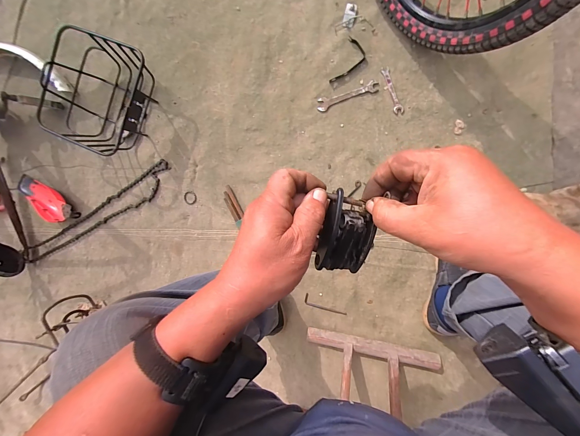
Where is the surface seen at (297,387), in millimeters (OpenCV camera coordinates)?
(20, 459, 707)

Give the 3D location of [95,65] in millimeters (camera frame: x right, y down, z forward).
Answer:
(-522, -408, 701)

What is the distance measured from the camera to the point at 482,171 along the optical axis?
17.0cm

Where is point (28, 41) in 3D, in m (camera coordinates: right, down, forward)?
(-0.687, -0.461, 0.686)

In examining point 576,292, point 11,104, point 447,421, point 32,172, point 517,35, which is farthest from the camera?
point 32,172

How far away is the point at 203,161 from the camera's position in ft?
2.309

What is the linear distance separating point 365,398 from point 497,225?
697 mm

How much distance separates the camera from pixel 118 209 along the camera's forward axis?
2.451 feet

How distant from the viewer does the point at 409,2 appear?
0.558m

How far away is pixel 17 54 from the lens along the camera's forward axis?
0.690 m

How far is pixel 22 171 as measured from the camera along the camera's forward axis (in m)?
0.753

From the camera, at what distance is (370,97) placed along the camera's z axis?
63.8 centimetres

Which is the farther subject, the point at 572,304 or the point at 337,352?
the point at 337,352

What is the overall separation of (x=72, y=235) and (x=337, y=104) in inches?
32.79

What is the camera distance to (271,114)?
26.79 inches

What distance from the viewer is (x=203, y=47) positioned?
0.678 metres

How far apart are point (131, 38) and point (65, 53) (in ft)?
0.602

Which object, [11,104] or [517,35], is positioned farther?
[11,104]

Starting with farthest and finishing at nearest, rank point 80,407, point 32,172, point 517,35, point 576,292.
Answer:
point 32,172, point 517,35, point 80,407, point 576,292

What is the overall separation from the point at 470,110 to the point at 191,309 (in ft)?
2.335

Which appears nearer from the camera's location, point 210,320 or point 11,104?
point 210,320

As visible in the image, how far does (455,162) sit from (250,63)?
640mm

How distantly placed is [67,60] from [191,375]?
897 millimetres
